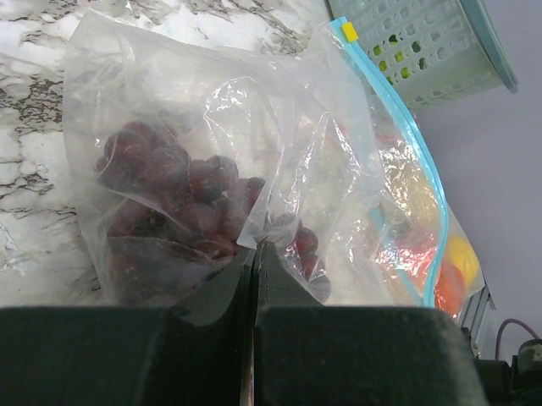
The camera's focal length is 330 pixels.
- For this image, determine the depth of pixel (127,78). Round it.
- approx. 20 cm
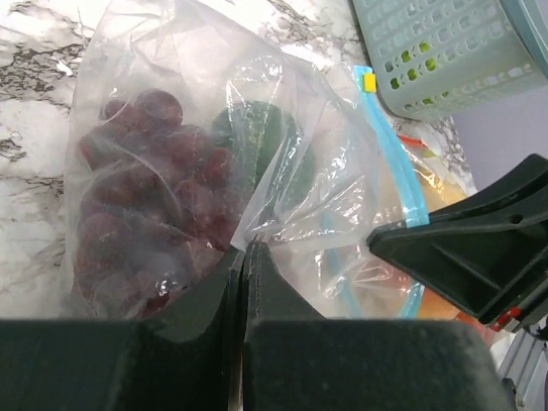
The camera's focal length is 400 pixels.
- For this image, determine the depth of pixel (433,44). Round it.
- approx. 43 cm
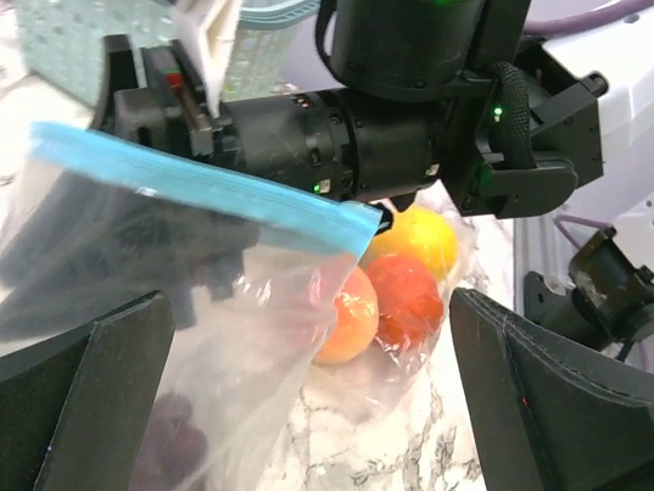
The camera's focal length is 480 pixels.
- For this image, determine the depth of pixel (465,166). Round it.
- approx. 22 cm
